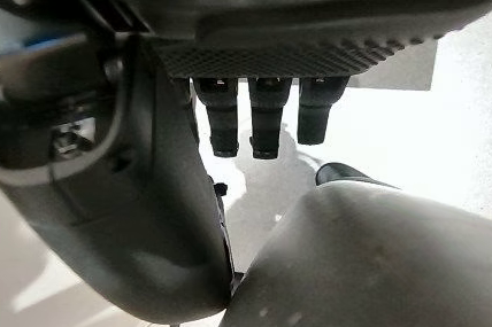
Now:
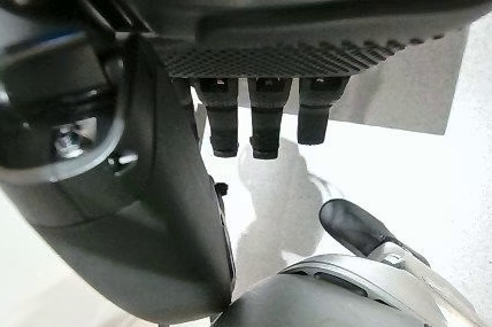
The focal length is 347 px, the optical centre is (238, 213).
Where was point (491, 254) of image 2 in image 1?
[482, 200]
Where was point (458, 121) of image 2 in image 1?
[442, 75]
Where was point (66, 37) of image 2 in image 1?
on the gripper
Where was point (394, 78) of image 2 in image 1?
hidden
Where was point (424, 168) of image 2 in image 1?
[413, 124]
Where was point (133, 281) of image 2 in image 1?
on the gripper
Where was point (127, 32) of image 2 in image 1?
on the gripper
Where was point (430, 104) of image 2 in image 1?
[414, 62]
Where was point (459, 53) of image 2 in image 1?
hidden
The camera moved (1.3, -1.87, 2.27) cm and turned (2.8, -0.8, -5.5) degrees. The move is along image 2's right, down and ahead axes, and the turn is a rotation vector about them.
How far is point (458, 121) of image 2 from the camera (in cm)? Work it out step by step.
Match in image 1: (442, 75)
Lens distortion: small
With the camera's turn undone = (442, 75) rotated by (-2.8, 0.8, 5.5) degrees = (457, 113)
Parallax in y = 113 - 121 = -8 px, too small to triangulate
Estimated depth: about 59.2 cm
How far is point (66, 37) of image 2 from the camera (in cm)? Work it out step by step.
Match in image 1: it moves with the camera, so can't triangulate
Estimated depth: about 4.9 cm
